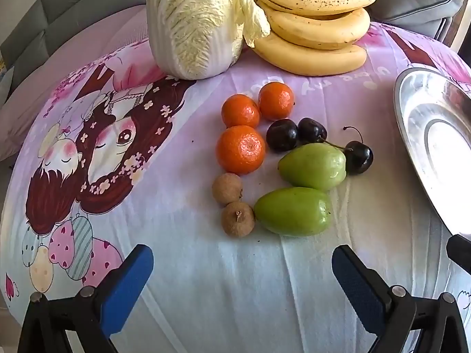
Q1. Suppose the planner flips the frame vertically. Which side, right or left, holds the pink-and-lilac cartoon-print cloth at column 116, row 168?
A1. left

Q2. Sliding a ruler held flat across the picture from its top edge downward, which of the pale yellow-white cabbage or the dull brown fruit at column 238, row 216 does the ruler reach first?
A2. the pale yellow-white cabbage

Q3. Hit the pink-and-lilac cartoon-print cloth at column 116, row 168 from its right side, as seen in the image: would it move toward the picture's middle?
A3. no

